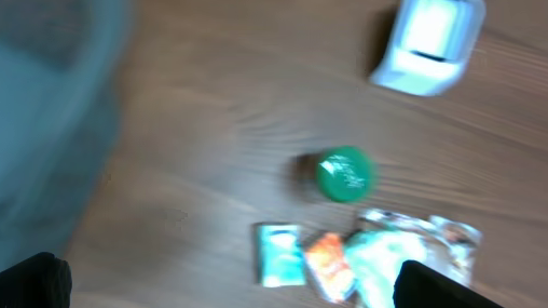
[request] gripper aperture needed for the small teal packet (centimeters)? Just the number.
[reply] 5.2
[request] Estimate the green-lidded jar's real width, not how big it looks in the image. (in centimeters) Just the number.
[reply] 6.9
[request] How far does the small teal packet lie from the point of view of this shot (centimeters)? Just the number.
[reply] 42.9
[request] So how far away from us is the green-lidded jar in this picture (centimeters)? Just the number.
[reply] 39.7
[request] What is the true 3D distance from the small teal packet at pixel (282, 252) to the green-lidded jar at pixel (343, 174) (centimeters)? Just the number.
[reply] 12.1
